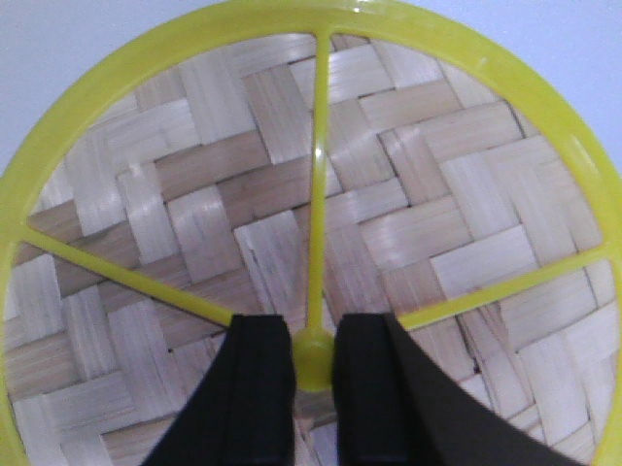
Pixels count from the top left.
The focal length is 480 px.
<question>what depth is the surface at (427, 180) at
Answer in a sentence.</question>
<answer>The surface at (427, 180) has a depth from the camera of 5.7 inches.</answer>
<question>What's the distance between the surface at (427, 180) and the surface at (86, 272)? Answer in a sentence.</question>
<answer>Between the surface at (427, 180) and the surface at (86, 272), the distance is 4.0 inches.</answer>
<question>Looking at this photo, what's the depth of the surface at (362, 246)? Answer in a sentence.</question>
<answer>The image puts the surface at (362, 246) at a depth of 5.4 inches.</answer>
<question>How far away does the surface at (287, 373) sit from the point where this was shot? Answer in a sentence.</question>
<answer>The estimated depth of the surface at (287, 373) from the camera is 3.6 inches.</answer>
